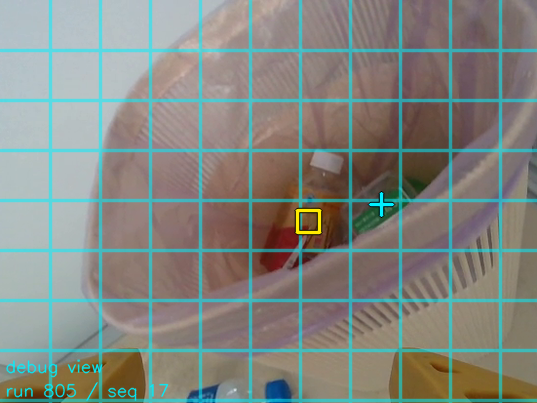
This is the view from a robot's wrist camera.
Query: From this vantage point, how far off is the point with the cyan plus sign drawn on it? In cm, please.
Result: Roughly 33.9cm.
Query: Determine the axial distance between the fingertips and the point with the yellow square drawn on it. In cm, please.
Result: Roughly 25.1cm.
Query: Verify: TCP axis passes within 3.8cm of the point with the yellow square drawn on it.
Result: No.
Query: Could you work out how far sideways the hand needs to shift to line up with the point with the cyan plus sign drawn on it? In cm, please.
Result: Right by 9.9cm.
